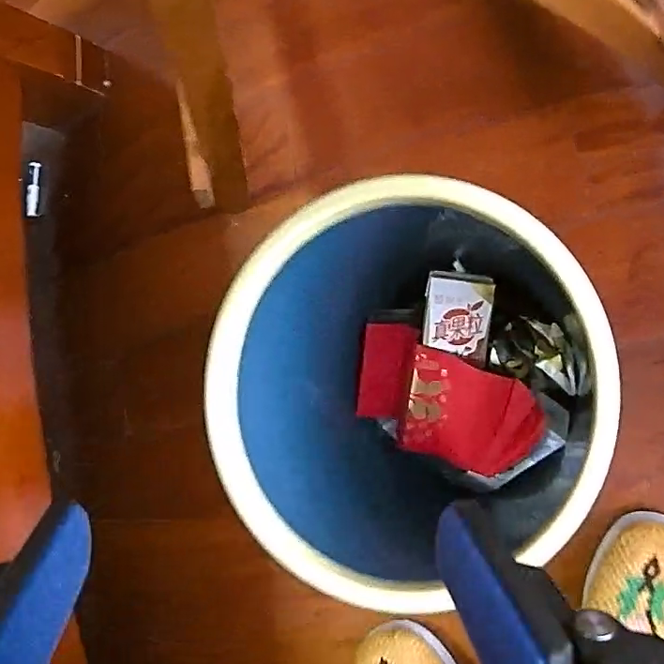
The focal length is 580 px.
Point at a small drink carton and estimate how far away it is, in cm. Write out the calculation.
Position in the image: (461, 317)
Opposite edges: (450, 353), (463, 274)
Size in pixels = sqrt((463 - 450)^2 + (353 - 274)^2) = 80 px
Actual size: about 6.1 cm
Depth = focal length * actual size / size in pixels = 580 * 6.1 / 80 = 44.2 cm
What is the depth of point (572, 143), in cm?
46.2
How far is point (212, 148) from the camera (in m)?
0.45
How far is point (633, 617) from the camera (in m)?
0.37
